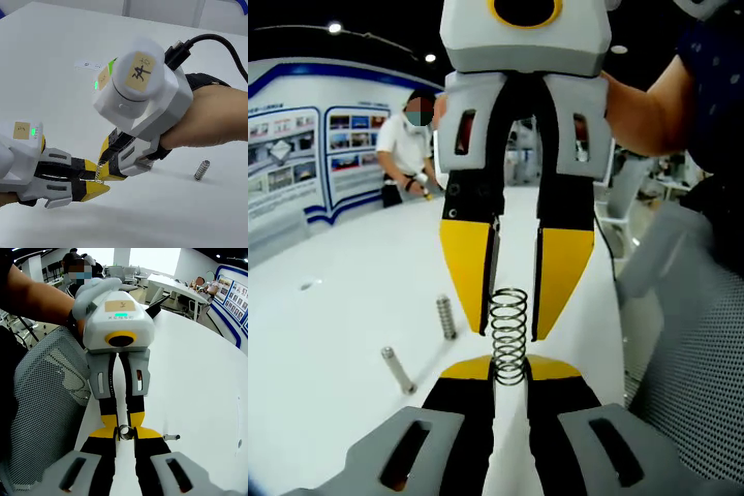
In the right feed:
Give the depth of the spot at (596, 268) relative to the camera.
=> Around 0.386 m.
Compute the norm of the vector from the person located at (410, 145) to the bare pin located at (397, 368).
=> Around 1.557 m.
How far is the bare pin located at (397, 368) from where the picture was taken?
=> Around 0.152 m.
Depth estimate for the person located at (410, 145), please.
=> Around 1.357 m.
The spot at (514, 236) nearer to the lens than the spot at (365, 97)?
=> Yes.
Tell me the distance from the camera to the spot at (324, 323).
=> Around 0.252 m.
